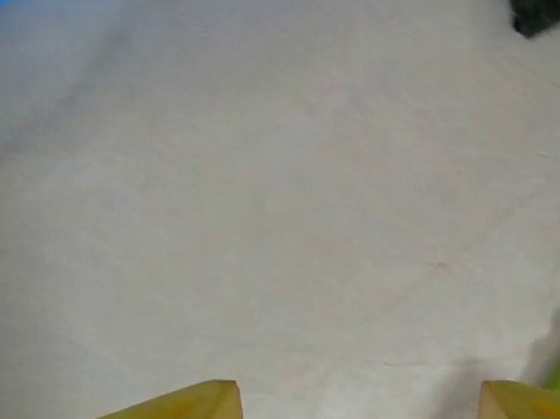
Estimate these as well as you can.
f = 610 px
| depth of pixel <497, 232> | 24.0cm |
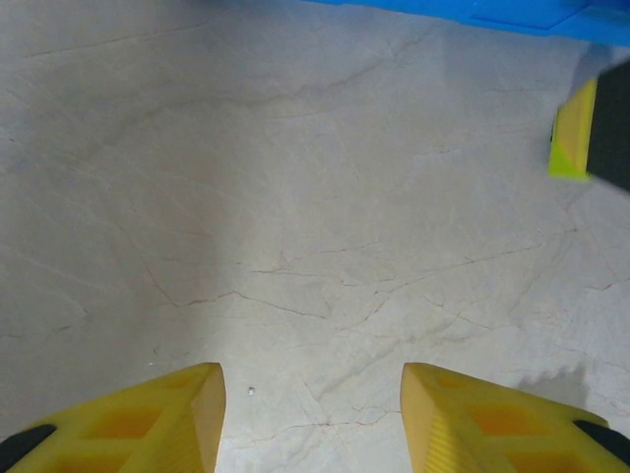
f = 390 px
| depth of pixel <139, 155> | 22.4cm |
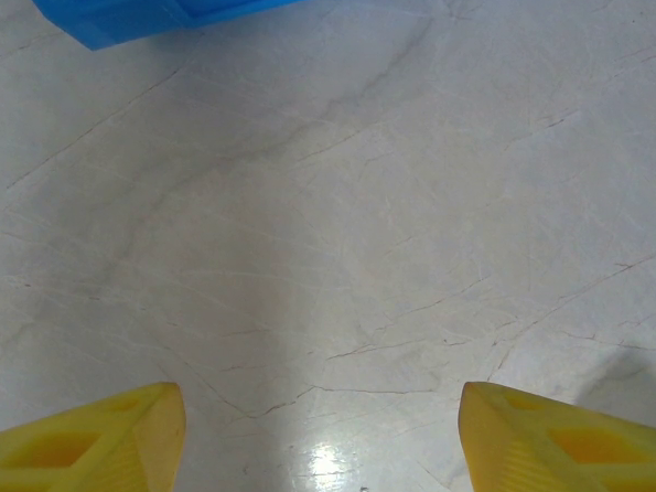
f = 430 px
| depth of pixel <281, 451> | 21.7cm |
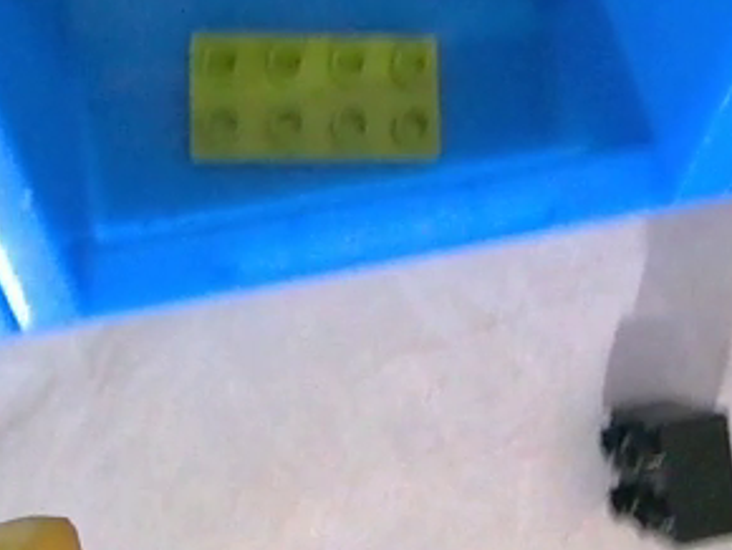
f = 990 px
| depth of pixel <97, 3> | 25.3cm |
